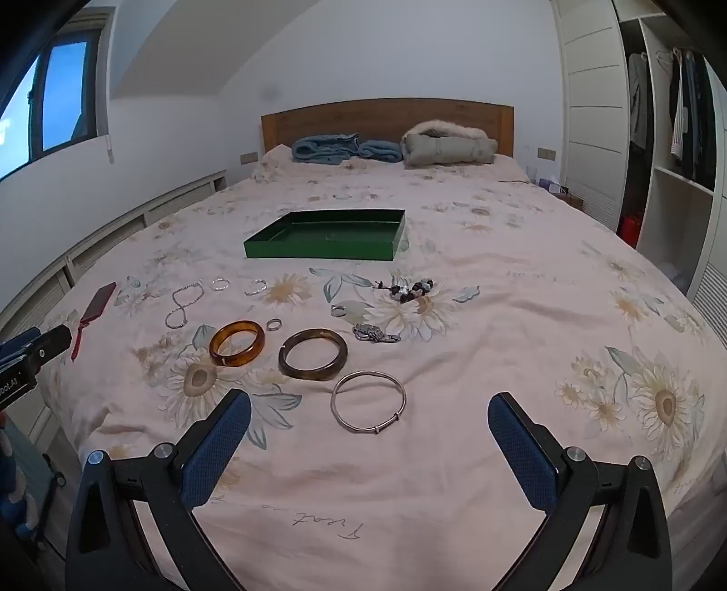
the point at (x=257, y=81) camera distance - 60.1 inches
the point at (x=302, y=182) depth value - 50.1 inches
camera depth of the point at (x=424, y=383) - 10.4 inches
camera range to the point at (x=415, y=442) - 8.5 inches
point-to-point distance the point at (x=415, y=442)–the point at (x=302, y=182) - 53.0 inches
